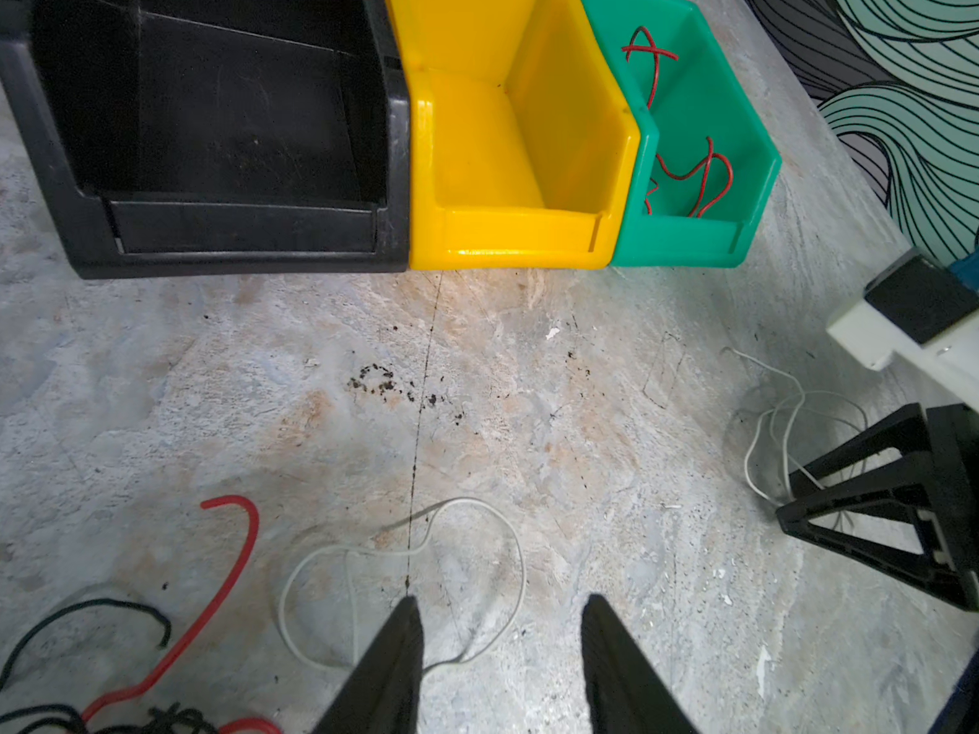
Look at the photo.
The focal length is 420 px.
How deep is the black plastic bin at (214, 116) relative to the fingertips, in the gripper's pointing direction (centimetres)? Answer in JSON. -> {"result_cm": 19.0}
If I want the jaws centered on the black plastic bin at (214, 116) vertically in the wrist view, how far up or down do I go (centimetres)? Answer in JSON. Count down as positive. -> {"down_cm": -10.2}
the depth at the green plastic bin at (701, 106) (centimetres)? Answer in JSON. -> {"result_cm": 30.3}
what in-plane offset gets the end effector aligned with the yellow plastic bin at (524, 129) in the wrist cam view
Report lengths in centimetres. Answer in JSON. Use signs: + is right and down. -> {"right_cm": 2.1, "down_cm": -10.0}
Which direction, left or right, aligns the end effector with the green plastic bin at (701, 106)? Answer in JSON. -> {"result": "right"}
